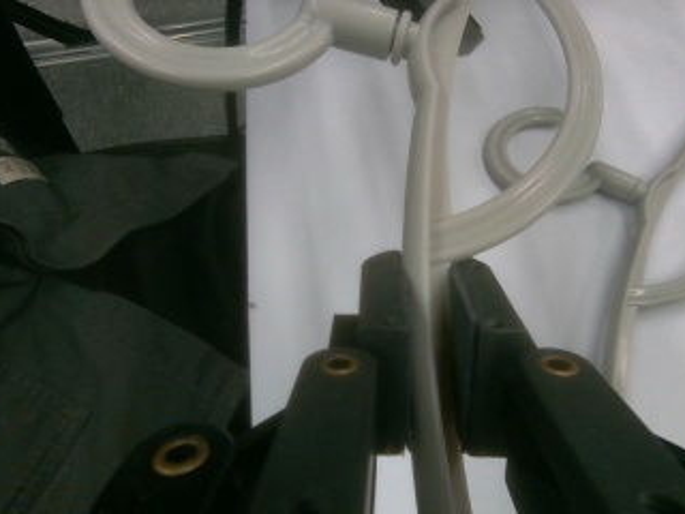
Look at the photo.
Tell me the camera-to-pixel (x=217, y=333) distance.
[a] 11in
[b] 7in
a
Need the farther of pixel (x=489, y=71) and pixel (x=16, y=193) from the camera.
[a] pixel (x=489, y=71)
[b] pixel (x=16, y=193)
b
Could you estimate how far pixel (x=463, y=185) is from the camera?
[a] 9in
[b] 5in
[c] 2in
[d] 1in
a
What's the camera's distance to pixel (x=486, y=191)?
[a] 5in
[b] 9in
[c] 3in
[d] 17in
b
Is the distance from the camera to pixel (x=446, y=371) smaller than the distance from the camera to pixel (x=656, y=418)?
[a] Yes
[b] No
a
